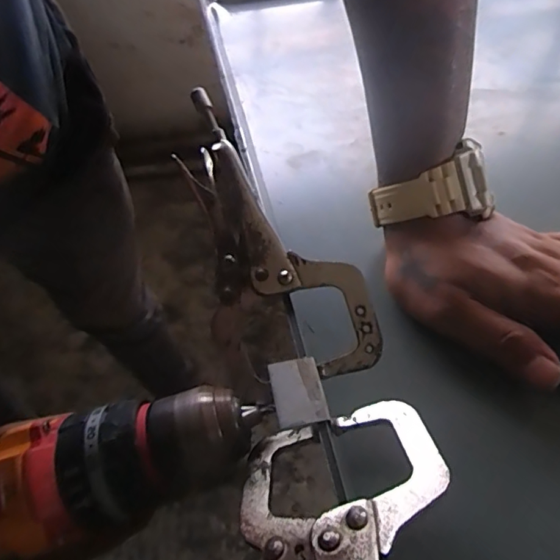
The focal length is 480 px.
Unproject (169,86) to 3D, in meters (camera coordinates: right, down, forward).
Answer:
(-0.389, -0.683, 1.706)

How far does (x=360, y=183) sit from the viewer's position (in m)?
0.39

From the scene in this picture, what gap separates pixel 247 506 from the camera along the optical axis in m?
0.20

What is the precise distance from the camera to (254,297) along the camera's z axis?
0.847ft

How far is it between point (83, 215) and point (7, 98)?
1.074 feet

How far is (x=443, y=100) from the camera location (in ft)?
0.88

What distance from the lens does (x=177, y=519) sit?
3.429 ft

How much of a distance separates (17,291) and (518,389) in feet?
4.90

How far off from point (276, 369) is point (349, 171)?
0.22m

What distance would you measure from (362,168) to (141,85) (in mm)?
1539

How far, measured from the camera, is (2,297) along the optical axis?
140.8 cm

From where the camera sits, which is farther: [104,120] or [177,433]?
[104,120]

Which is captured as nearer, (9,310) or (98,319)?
(98,319)

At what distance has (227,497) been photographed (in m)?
1.07

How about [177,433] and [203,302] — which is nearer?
[177,433]

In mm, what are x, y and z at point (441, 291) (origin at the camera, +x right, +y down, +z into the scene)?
(89, 7, 264)

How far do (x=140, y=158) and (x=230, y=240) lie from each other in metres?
1.65

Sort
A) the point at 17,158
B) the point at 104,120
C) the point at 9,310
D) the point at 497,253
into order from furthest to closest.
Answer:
1. the point at 9,310
2. the point at 104,120
3. the point at 17,158
4. the point at 497,253

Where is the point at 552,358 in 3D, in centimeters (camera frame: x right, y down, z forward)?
(13.6, 3.9, 24.1)

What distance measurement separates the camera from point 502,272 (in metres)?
0.26

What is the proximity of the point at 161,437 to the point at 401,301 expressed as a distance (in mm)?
156

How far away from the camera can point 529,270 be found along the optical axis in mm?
262

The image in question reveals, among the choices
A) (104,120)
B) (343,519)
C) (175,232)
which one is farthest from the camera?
(175,232)
